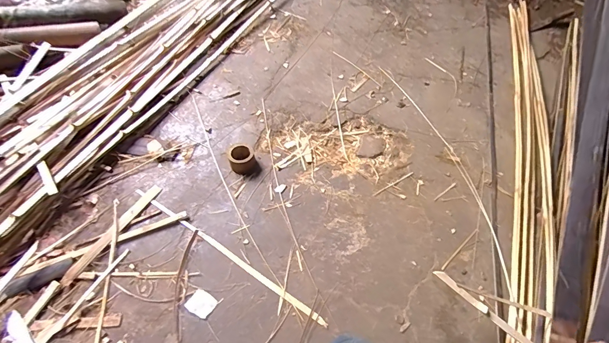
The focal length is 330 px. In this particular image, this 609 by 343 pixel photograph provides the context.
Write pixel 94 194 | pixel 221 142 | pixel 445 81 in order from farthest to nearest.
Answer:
pixel 445 81 → pixel 221 142 → pixel 94 194

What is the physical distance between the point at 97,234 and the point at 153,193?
7.20 inches

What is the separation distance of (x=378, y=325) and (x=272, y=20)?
1347mm

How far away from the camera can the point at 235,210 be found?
1.011 m

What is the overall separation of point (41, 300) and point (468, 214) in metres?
1.182

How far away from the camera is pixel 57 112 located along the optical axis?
1.104 metres

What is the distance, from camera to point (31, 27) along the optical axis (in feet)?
4.282

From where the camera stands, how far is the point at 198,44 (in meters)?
1.379

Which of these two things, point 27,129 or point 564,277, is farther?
point 27,129

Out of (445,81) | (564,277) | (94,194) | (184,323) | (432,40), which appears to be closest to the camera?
(564,277)

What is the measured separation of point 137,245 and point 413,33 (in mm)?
1397

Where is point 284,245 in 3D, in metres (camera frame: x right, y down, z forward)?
(-0.055, 0.214, 0.949)

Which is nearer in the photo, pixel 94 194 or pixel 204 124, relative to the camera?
pixel 94 194

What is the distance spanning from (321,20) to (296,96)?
1.667 ft

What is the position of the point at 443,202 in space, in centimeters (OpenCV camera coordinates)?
(43.9, 9.7, 101.8)

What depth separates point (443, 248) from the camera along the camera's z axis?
93.6 cm

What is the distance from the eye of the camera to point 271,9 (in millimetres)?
1578

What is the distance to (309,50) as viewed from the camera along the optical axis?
143.9 centimetres

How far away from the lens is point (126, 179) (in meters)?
1.068

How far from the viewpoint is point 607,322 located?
168mm

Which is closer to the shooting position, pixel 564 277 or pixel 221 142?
pixel 564 277

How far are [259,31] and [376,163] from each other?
0.825 m

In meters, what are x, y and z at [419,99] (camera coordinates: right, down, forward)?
(0.445, -0.275, 1.266)
